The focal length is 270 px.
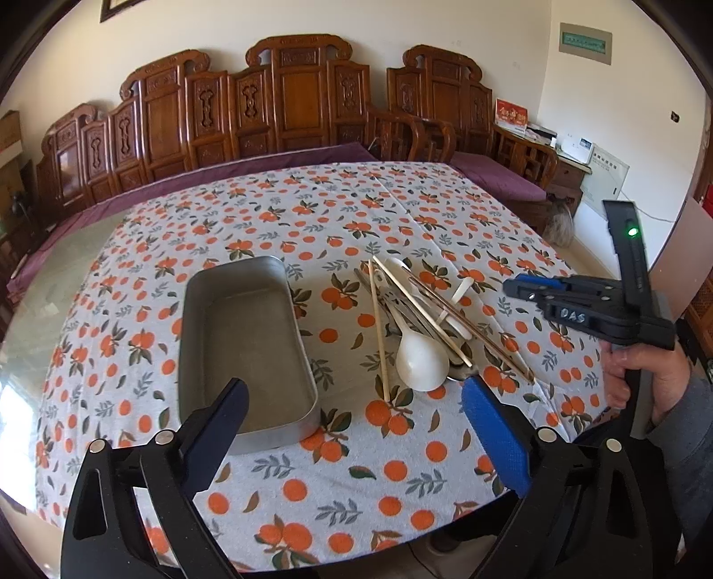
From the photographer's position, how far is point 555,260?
0.452 meters

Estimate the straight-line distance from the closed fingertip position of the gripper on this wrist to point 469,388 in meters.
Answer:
0.054

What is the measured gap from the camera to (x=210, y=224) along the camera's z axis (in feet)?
1.548

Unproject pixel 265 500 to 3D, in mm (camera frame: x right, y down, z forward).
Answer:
(-78, 170, 182)

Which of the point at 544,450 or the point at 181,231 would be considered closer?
the point at 544,450

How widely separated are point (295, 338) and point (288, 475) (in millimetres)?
150

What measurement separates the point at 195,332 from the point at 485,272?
418mm

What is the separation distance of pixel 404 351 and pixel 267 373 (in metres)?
0.144

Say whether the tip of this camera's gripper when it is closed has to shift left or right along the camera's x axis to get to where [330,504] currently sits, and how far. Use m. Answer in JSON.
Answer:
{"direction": "left", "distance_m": 0.021}

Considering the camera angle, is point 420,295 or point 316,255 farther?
point 316,255

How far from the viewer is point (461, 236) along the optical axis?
473mm

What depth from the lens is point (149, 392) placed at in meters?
0.235

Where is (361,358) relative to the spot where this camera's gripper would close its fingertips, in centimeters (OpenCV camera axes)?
(0.6, 2.5, 15.9)

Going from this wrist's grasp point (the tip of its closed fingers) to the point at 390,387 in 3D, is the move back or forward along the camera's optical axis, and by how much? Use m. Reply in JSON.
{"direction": "forward", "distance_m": 0.137}

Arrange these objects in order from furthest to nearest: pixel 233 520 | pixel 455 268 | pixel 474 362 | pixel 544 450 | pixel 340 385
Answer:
pixel 455 268, pixel 474 362, pixel 340 385, pixel 233 520, pixel 544 450

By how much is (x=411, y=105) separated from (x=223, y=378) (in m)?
1.527

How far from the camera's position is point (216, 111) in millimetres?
946

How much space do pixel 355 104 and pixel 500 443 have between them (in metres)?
1.473

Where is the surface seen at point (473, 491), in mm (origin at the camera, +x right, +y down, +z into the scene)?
(107, 172, 191)

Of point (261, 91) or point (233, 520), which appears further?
point (261, 91)

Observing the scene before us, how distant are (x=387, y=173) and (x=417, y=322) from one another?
506mm

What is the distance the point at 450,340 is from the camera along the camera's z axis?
0.965 ft

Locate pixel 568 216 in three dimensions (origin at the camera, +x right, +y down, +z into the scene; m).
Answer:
(1.417, -0.580, 1.357)

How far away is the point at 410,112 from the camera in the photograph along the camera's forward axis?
119.4 centimetres

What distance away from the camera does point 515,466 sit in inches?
2.51

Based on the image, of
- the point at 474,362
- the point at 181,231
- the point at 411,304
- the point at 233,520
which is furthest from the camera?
the point at 181,231

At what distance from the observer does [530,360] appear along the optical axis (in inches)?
11.43
